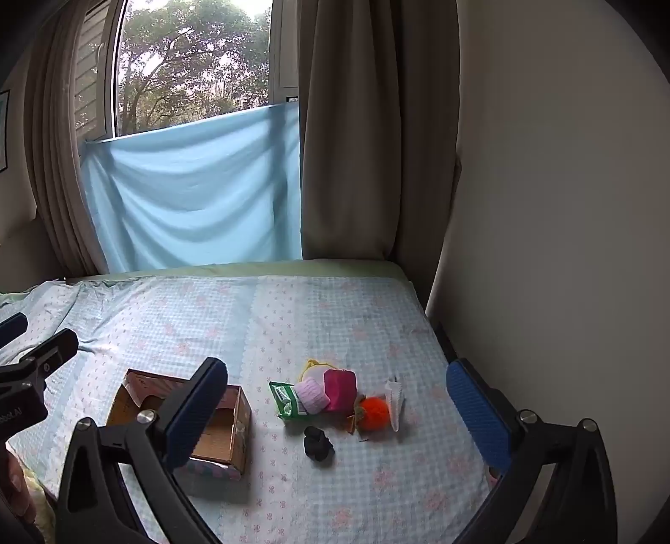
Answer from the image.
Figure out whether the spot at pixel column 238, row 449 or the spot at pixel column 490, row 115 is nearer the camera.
the spot at pixel column 238, row 449

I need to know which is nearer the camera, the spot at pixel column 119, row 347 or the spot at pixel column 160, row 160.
the spot at pixel column 119, row 347

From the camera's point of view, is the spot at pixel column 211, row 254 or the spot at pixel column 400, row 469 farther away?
the spot at pixel column 211, row 254

